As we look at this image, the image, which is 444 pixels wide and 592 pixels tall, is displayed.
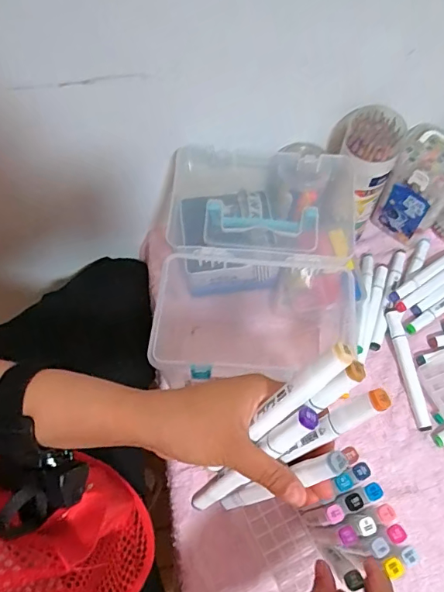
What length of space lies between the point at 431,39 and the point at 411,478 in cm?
47.4

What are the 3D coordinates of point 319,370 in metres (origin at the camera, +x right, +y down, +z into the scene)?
(0.060, 0.046, 0.271)

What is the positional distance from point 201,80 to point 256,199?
0.510 feet

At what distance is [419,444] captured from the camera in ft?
1.681

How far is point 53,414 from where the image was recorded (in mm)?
310

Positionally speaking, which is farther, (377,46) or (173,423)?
(377,46)

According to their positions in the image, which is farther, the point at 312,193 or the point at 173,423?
the point at 312,193

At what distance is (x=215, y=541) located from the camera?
1.552 ft

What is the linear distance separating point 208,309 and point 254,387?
292 mm

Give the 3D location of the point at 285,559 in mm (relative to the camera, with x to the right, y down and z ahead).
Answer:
(67, 277, 459)

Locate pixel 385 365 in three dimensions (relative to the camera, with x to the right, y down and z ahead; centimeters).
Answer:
(20.6, 8.8, 55.8)

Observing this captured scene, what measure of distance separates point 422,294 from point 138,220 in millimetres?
398

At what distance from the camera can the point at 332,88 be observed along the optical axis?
1.715 feet

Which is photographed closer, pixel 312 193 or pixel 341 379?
pixel 341 379

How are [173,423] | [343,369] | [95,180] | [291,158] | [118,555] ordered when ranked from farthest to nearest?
[95,180], [291,158], [118,555], [173,423], [343,369]

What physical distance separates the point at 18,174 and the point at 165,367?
0.316m

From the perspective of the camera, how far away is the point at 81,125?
0.512 meters

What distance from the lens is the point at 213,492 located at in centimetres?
34.7

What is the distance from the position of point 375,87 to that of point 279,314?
0.939ft

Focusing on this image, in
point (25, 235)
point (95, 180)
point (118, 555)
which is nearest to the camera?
point (118, 555)

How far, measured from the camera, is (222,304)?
60.2cm

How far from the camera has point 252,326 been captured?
1.918 feet

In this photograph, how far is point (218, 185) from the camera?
59.7 cm
